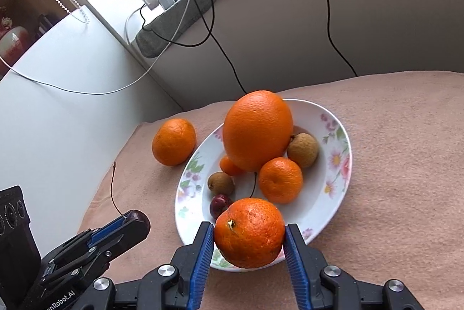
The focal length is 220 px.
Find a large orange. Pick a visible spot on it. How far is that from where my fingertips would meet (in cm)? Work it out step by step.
Where the fingertips would meet: at (247, 234), depth ≈ 12.9 cm
Large orange: at (257, 128), depth ≈ 17.8 cm
Forward = object depth - fingertip depth = 17.8 - 12.9 = 4.9 cm
Right of the fingertips ≈ 0.9 cm
Down from the fingertips ≈ -7.3 cm
Total distance = √(forward² + right² + down²) = √(4.9² + 0.9² + (-7.3)²) = 8.8 cm
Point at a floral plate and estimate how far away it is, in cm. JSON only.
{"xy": [327, 180], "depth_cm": 16.2}
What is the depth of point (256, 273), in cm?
16.7
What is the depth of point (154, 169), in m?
0.36
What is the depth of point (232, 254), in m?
0.11
